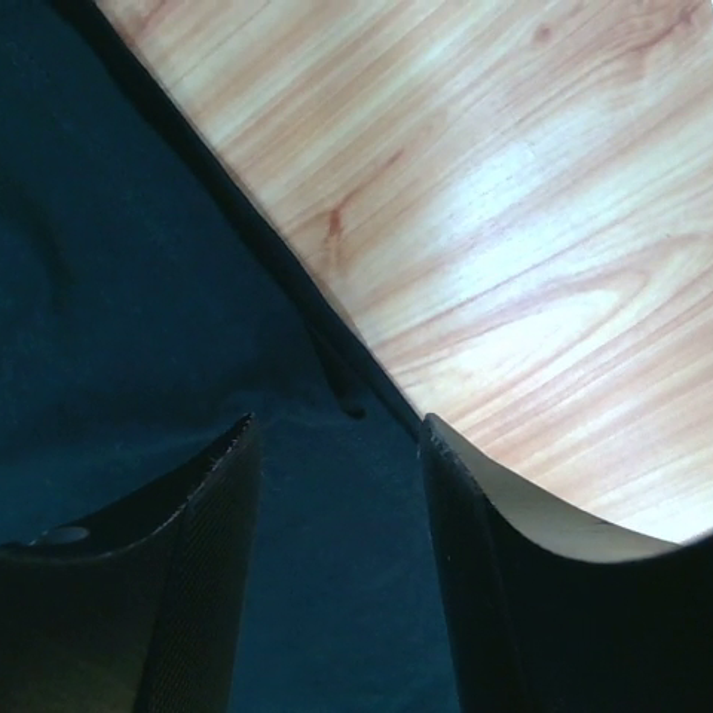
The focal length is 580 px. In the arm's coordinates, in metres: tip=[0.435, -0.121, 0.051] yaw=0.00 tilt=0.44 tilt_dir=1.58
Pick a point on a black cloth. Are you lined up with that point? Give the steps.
Black cloth: pixel (82, 323)
Where the gripper would land: (342, 382)
Offset right in the image ≈ -0.074 m
Offset up in the image ≈ 0.021 m
Image right, in the arm's axes = (cos(yaw), sin(yaw)) = (cos(0.00), sin(0.00)) = (1.000, 0.000)
Image up, in the arm's axes = (-sin(yaw), cos(yaw)) = (0.000, 1.000)
Move = offset right · image right + offset up · image up = -0.074 · (1.000, 0.000) + 0.021 · (0.000, 1.000) = (-0.074, 0.021) m
New position = tip + move = (0.435, -0.121) + (-0.074, 0.021) = (0.361, -0.100) m
Distance to move = √((-0.074)² + 0.021²) = 0.077 m
Lined up (within 0.02 m)? 0.077 ≥ 0.02, so no
